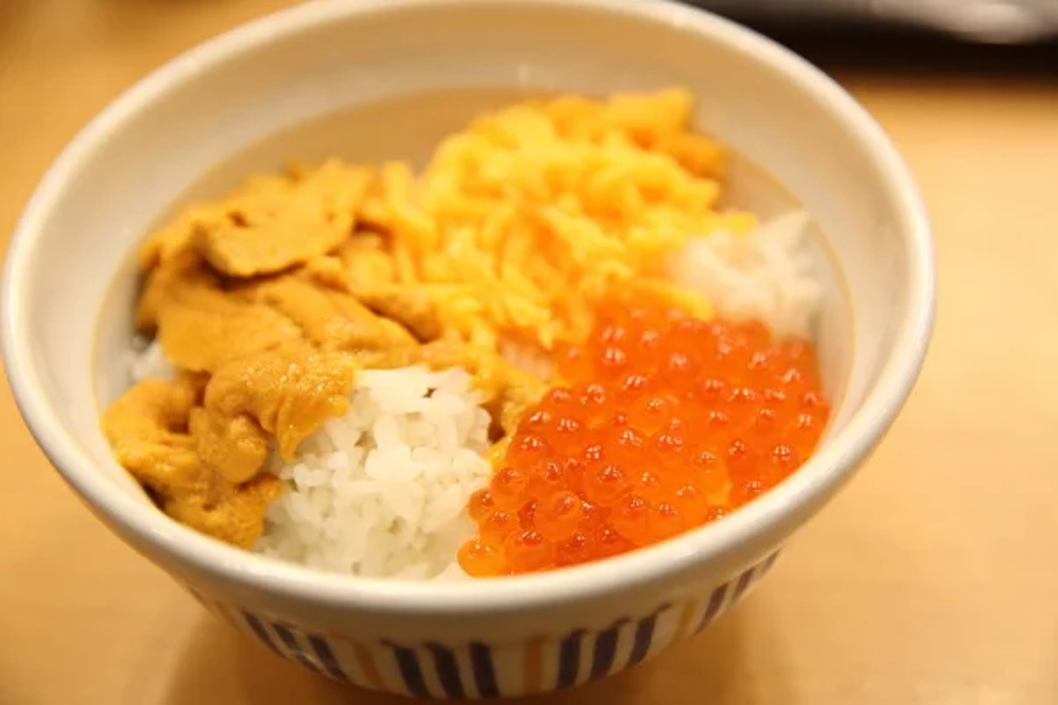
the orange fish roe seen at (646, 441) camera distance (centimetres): 25.5
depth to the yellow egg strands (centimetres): 29.4
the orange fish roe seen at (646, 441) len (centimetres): 6.0
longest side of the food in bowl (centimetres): 11.0
